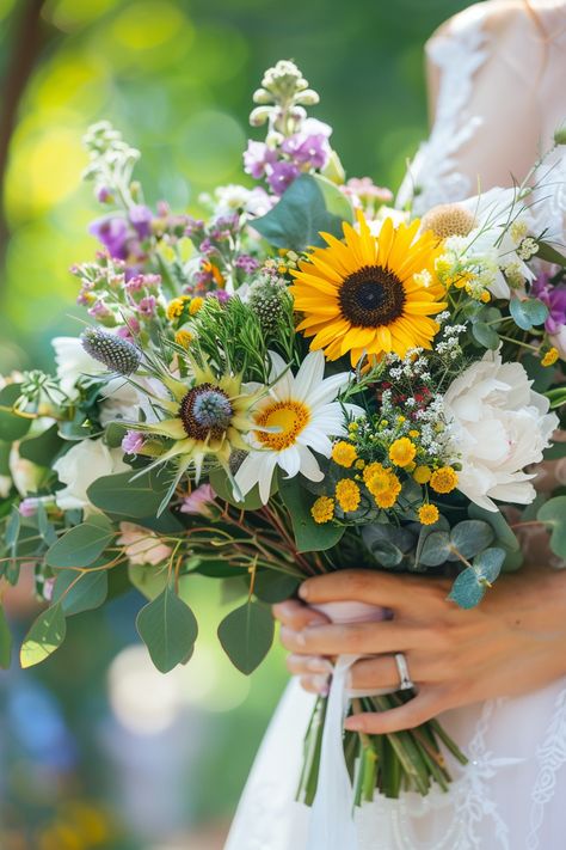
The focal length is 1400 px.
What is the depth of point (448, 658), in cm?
84.2
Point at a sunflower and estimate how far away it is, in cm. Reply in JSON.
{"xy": [370, 292], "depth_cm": 75.4}
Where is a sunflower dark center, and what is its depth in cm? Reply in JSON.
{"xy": [371, 297], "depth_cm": 75.2}
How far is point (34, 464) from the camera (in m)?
0.886
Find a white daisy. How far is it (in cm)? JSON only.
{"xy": [295, 423], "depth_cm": 74.2}
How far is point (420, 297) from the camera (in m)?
0.749
